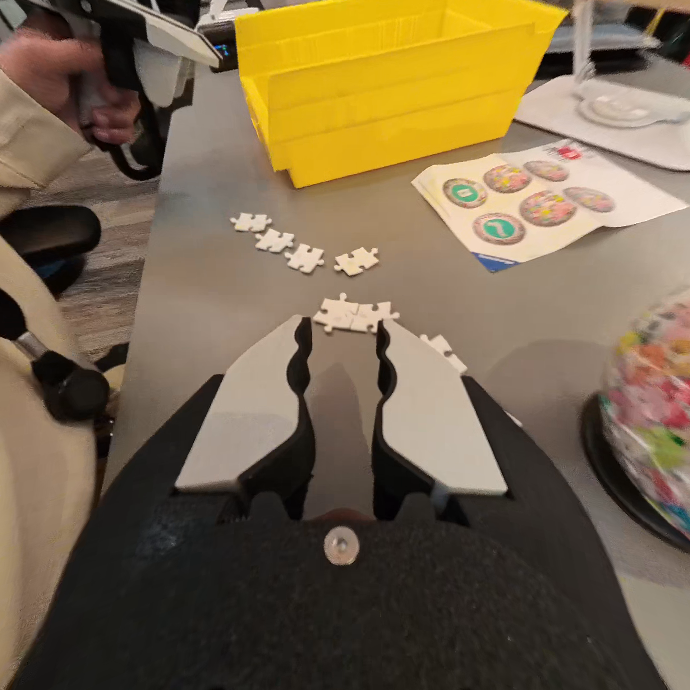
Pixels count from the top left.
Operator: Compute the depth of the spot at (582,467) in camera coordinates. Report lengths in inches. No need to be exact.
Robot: ~6 in.
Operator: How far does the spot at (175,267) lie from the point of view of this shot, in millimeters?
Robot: ~269 mm.
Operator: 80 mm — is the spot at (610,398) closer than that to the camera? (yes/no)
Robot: No.
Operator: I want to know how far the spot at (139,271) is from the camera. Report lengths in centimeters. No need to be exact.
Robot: ~127 cm.
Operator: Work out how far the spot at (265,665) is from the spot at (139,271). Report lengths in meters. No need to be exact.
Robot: ~1.56 m.
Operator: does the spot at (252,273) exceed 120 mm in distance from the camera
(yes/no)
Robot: Yes.
